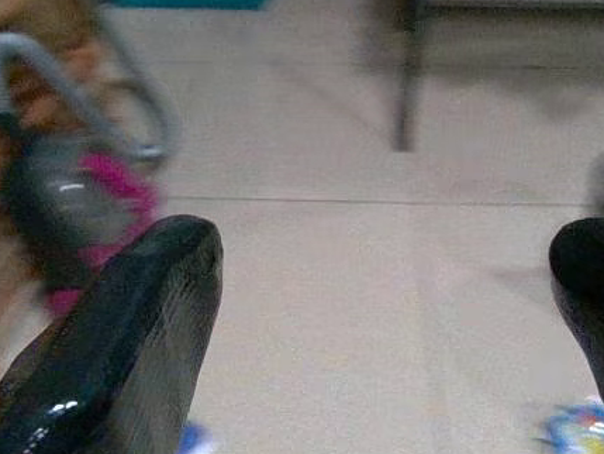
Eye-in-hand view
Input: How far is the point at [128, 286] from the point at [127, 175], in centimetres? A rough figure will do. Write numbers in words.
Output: Ninety-one centimetres.
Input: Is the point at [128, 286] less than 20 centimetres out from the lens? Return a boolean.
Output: True
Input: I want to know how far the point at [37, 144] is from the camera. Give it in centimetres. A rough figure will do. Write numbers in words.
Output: Eighty-eight centimetres.
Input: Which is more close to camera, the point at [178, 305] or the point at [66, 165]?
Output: The point at [178, 305].
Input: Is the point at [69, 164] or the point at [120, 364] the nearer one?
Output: The point at [120, 364].
